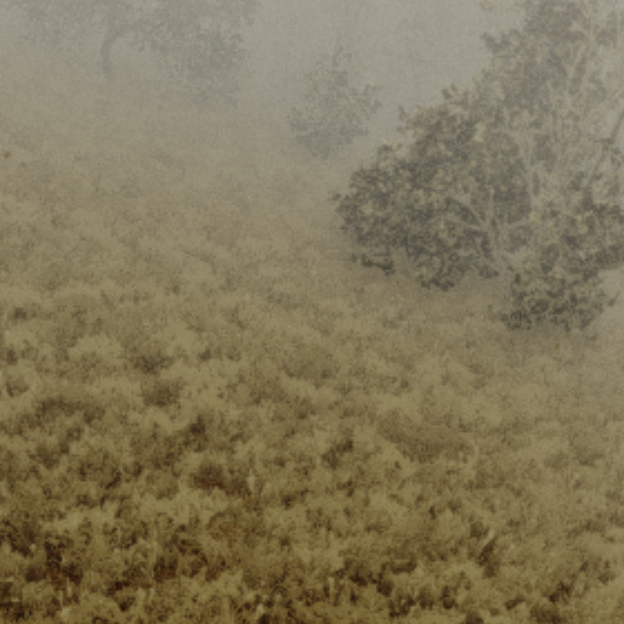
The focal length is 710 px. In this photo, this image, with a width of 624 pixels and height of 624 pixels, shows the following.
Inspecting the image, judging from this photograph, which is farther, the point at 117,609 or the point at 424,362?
the point at 424,362

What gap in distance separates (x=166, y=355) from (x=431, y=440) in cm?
370

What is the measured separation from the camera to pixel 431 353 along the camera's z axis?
12.2m

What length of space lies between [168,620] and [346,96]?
21759 millimetres

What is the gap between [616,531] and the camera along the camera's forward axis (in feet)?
25.9

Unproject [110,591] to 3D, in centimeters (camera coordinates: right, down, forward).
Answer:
(-177, 246, 618)

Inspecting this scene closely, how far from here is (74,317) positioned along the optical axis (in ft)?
33.0

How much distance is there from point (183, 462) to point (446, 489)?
301 cm

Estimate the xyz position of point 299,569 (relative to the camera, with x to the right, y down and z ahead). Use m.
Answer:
(-0.13, 2.44, 6.51)

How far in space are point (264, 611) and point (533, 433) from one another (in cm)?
577

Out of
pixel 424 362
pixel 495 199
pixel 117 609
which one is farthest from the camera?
pixel 495 199

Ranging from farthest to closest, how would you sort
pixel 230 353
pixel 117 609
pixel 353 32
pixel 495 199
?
pixel 353 32 → pixel 495 199 → pixel 230 353 → pixel 117 609

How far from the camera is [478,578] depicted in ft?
21.6

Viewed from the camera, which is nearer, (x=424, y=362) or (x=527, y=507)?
(x=527, y=507)

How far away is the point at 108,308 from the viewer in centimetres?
1160

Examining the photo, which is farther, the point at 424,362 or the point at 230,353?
the point at 424,362

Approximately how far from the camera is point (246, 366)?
10088 millimetres

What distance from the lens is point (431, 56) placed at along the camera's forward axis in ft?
113

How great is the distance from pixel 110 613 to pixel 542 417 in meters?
7.41

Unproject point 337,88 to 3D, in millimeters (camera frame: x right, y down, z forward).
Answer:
(1045, -7066, 25849)

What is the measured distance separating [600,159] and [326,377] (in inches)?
248

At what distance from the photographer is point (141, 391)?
8.98 meters

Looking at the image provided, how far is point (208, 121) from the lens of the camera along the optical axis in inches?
1088
